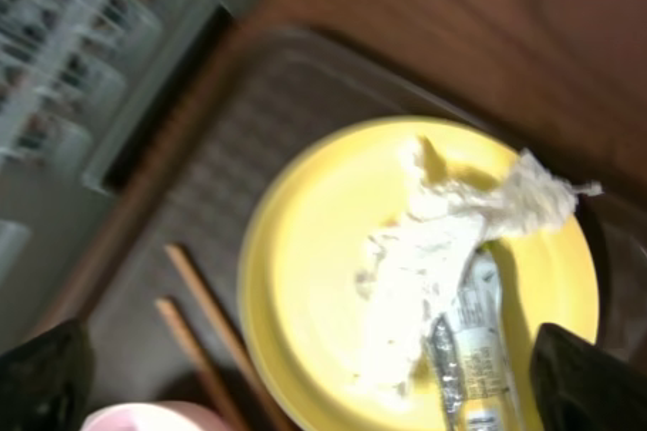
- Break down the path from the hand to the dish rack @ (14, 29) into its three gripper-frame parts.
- Left by 23.0 cm, then up by 3.9 cm, then forward by 30.5 cm
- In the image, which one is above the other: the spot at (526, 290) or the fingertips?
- The spot at (526, 290)
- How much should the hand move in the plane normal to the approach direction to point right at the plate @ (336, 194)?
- Right by 1.7 cm, then down by 4.3 cm
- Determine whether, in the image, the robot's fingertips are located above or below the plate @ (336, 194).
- Below
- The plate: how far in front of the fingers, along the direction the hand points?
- About 17.7 cm
